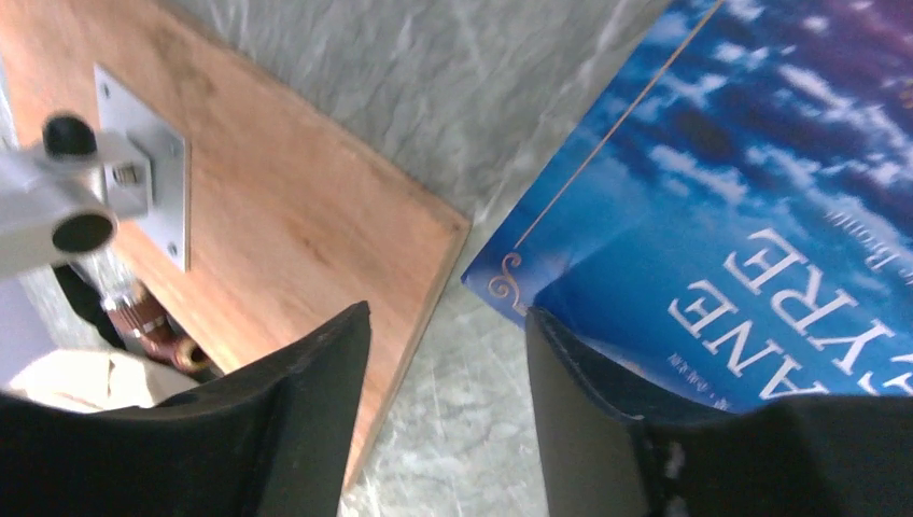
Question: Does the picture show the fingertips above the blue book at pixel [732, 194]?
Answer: no

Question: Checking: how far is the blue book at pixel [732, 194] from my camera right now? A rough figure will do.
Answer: 104 mm

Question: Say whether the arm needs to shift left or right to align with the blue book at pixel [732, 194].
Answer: right

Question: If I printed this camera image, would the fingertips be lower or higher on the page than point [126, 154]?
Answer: lower

